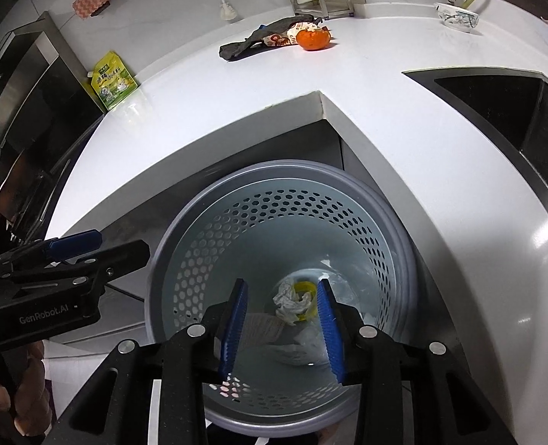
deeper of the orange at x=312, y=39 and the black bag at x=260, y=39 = black bag
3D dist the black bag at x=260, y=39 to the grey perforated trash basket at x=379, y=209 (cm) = 32.7
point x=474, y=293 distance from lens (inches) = 3.0
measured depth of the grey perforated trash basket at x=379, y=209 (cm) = 18.1
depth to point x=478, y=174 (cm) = 10.3
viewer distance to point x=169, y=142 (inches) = 9.0
